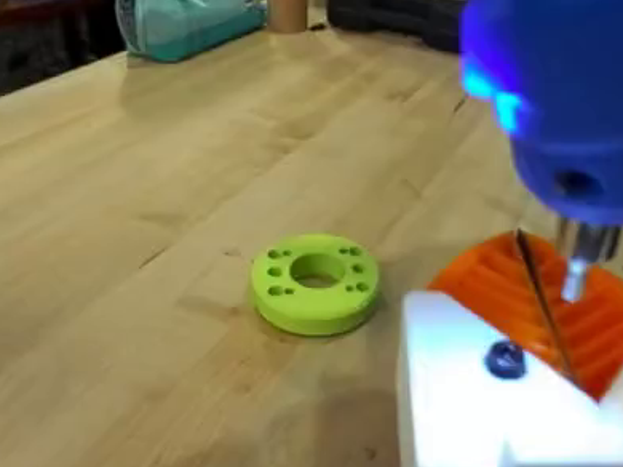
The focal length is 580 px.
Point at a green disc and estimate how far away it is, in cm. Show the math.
Location: (315, 269)
Opposite edges: (251, 284), (377, 284)
Apparent size = 377 - 251 = 126 px
True size ≈ 8.3 cm
Distance = focal length × true size / apparent size = 580 × 8.3 / 126 = 38.2 cm
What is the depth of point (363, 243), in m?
0.460
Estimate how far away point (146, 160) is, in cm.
53.6
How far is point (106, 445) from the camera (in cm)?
30.4
